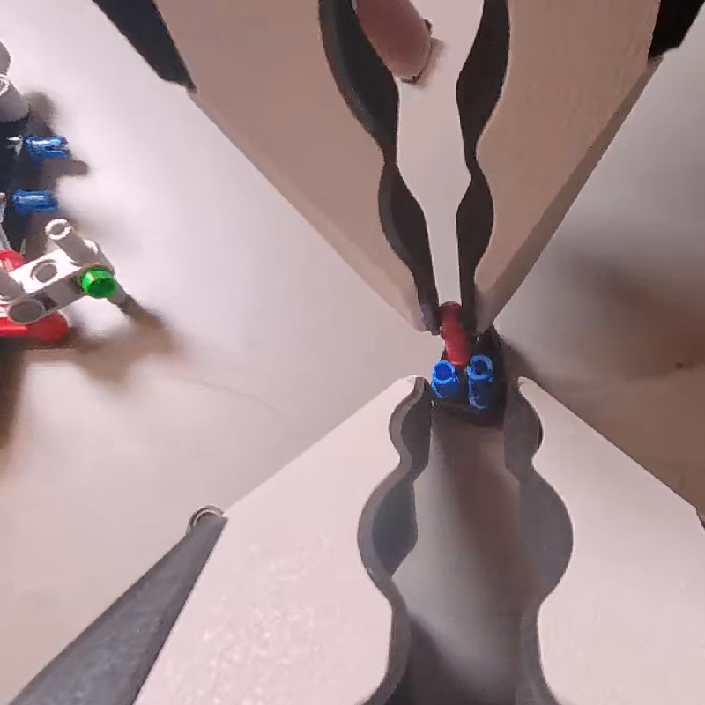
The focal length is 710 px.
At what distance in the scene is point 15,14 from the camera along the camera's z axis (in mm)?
230

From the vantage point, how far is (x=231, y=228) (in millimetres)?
187

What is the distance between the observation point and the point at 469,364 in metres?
0.14

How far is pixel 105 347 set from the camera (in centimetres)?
17.9

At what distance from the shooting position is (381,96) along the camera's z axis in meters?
0.11

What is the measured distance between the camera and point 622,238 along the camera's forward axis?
0.538 ft

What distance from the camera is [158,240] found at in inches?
7.45

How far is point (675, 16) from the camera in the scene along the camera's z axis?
0.09m
